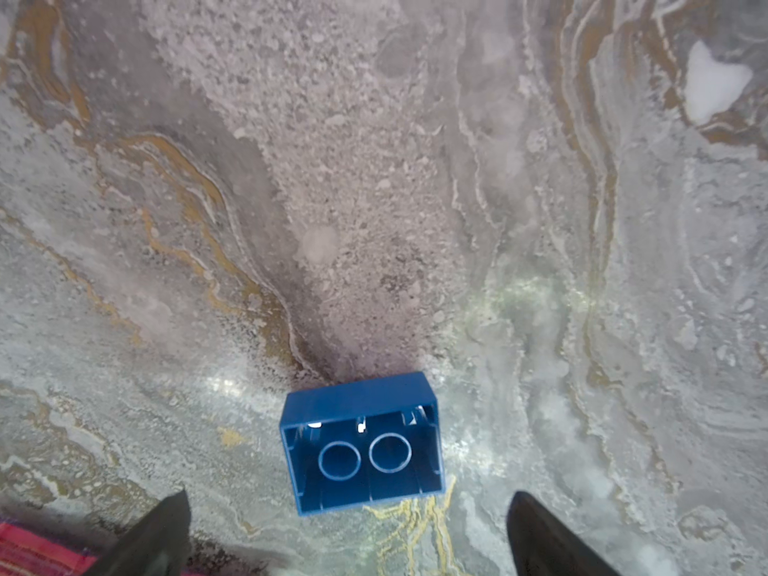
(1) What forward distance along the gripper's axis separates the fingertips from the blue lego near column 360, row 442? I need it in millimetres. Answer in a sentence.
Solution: The remaining forward travel before the fingers are even with the blue lego near column 360, row 442 is 21 millimetres.
